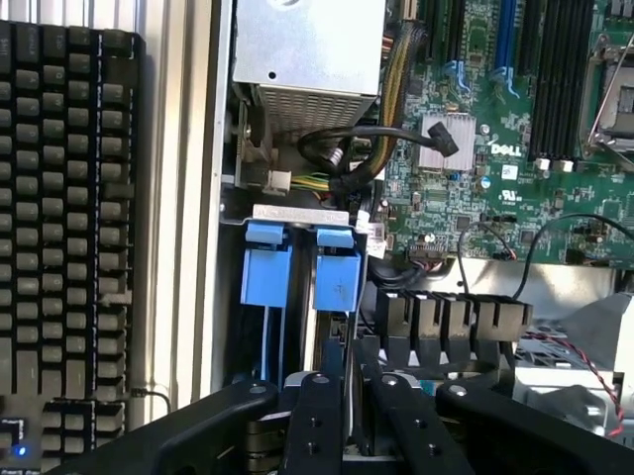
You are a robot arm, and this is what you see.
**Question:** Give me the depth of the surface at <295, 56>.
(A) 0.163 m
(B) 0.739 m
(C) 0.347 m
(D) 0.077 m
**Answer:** A

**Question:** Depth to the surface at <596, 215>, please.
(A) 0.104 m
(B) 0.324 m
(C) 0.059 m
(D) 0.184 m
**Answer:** B

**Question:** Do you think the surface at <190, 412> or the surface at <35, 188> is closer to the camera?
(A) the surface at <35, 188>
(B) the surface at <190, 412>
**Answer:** B

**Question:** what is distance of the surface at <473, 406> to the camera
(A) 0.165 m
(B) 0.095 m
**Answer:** B

